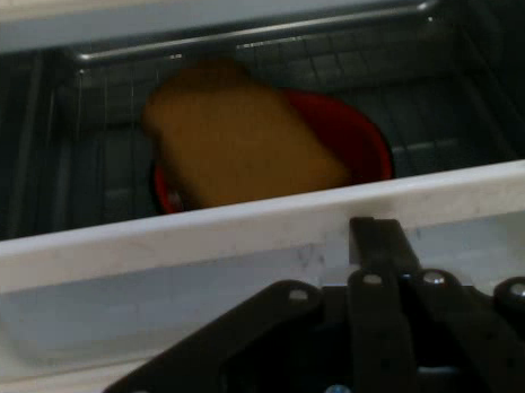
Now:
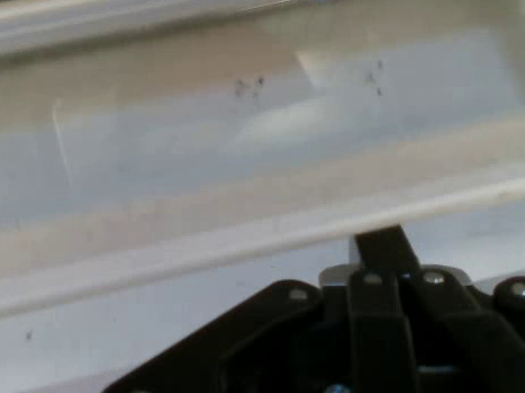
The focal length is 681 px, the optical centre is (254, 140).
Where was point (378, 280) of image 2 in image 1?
on the gripper
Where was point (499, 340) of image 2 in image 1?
on the gripper
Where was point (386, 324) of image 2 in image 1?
on the gripper
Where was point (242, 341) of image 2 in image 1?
on the gripper
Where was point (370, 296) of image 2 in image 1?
on the gripper
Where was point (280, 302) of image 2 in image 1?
on the gripper
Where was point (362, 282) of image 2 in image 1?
on the gripper
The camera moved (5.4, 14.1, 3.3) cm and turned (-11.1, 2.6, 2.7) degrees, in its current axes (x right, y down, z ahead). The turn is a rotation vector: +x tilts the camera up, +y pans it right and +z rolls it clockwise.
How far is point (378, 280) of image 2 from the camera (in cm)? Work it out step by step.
In image 1: it moves with the camera, so can't triangulate
Depth ~ 13.5 cm
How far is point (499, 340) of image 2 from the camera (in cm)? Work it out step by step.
In image 1: it moves with the camera, so can't triangulate
Depth ~ 10.9 cm
